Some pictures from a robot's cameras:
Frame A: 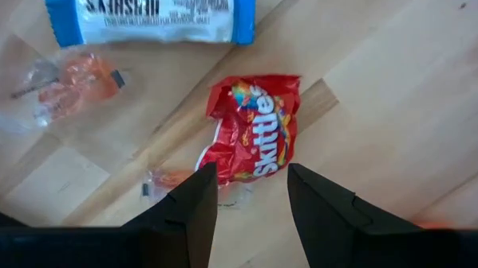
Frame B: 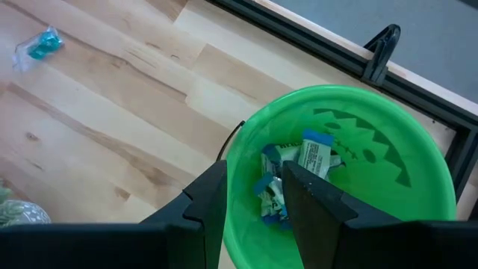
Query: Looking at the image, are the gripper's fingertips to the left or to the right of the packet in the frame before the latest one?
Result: Right
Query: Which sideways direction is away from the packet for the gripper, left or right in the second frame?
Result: Left
